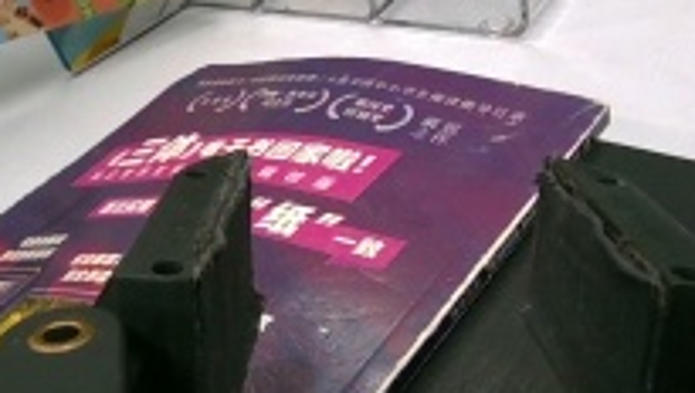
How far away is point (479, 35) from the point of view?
1.100 ft

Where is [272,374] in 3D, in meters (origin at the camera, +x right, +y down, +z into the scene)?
(-0.016, 0.037, 0.155)

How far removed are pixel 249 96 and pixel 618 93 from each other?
0.139 meters

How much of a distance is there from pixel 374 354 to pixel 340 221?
0.043 m

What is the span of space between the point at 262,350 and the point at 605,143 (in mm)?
108

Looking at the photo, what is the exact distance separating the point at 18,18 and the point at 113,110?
0.065 meters

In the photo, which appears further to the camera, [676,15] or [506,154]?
[676,15]

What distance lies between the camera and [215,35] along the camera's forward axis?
15.59 inches

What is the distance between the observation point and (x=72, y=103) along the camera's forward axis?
371 millimetres

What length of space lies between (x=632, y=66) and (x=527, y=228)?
14.4 cm

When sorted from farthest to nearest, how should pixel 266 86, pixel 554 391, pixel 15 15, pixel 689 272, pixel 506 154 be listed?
pixel 15 15 → pixel 266 86 → pixel 506 154 → pixel 554 391 → pixel 689 272

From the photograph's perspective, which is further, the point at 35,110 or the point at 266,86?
the point at 35,110

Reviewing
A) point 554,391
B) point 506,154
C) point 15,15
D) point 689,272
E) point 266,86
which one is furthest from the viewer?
point 15,15

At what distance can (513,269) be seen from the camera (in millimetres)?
173

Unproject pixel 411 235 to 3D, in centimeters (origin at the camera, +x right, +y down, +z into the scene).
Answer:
(1.5, 0.9, 17.8)

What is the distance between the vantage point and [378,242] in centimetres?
17.8

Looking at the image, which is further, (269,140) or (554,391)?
(269,140)

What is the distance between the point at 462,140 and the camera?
20.3 centimetres

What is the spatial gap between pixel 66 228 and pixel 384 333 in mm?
123

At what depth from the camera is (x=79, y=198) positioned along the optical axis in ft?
0.806

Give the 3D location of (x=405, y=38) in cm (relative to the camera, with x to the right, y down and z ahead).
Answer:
(2.7, -7.4, 34.8)

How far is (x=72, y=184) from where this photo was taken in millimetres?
258

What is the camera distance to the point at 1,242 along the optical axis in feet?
0.799
